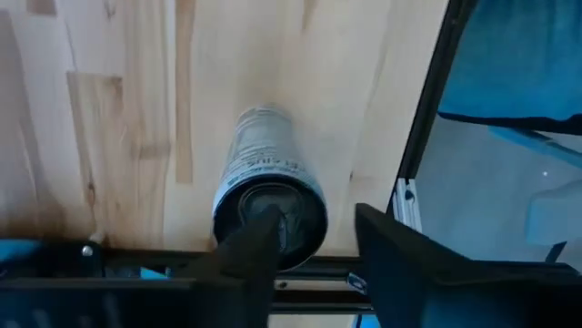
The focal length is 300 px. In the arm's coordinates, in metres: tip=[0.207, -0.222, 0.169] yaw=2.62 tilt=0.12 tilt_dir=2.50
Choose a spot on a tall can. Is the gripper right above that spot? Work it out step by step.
Tall can: at (267, 178)
Spot straight below the gripper: (308, 188)
Offset right in the picture: about -0.019 m
Offset up in the picture: about 0.007 m
Picture right, in the arm's axes = (cos(yaw), sin(yaw)) = (cos(2.62), sin(2.62)) = (-0.867, 0.498)
Picture up, in the arm's axes = (-sin(yaw), cos(yaw)) = (-0.498, -0.867)
Move = offset right * picture right + offset up * picture up = -0.019 * (-0.867, 0.498) + 0.007 * (-0.498, -0.867) = (0.013, -0.016) m
New position = tip + move = (0.207, -0.222) + (0.013, -0.016) = (0.220, -0.238) m
Distance to move = sqrt(0.013^2 + (-0.016)^2) = 0.021 m
Lined up (within 0.02 m)? 0.021 >= 0.02, so no
